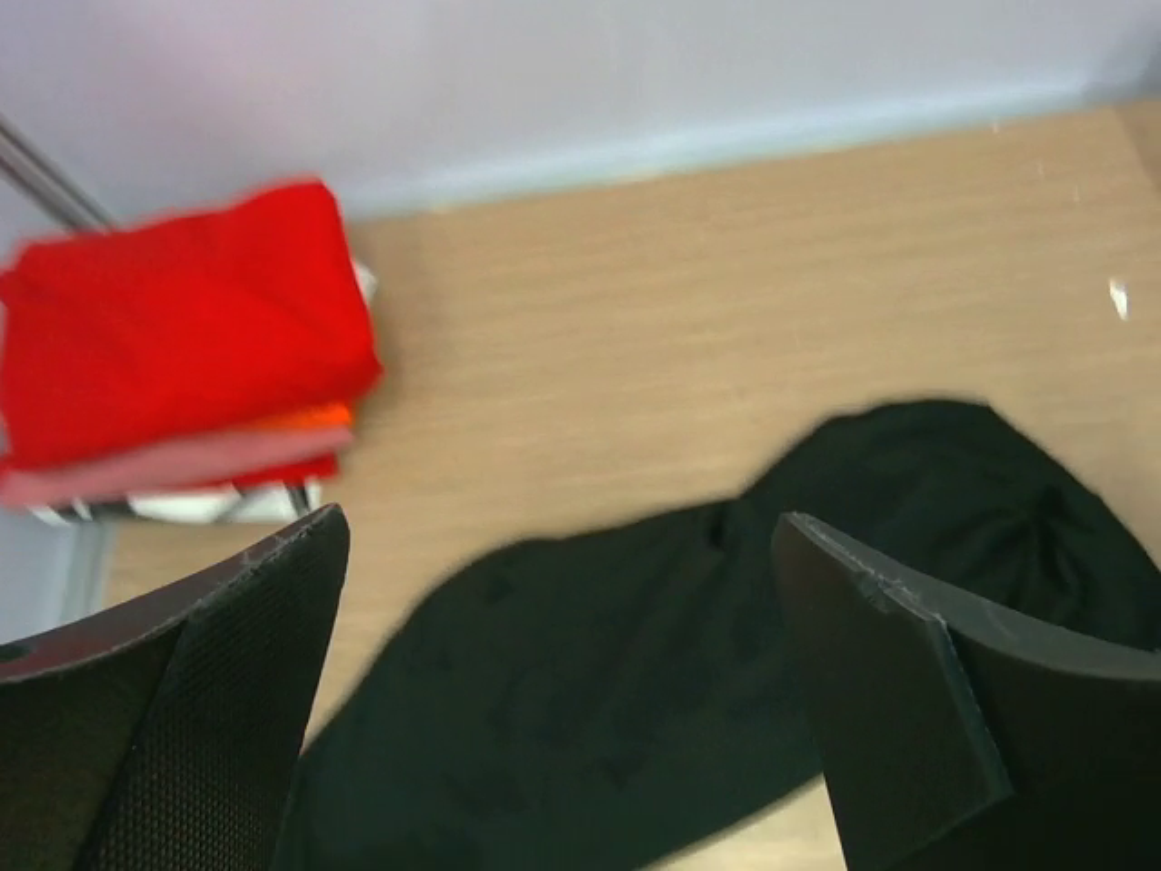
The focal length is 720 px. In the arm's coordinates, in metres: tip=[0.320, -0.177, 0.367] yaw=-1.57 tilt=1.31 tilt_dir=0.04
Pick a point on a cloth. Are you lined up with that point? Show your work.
Cloth: at (583, 706)
Where the gripper would land if lowered vertically: (638, 691)
Offset right in the image ~ -0.036 m
Offset up in the image ~ -0.009 m
Image right, in the arm's axes = (cos(yaw), sin(yaw)) = (cos(-1.57), sin(-1.57)) = (0.001, -1.000)
Image up, in the arm's axes = (-sin(yaw), cos(yaw)) = (1.000, 0.001)
Move = offset right * image right + offset up * image up = -0.036 * (0.001, -1.000) + (-0.009) * (1.000, 0.001) = (-0.009, 0.036) m
Target = tip + move = (0.320, -0.177) + (-0.009, 0.036) = (0.311, -0.141) m
Length of the move = sqrt((-0.009)**2 + 0.036**2) = 0.037 m
Lined up (within 0.02 m)? 0.037 >= 0.02, so no
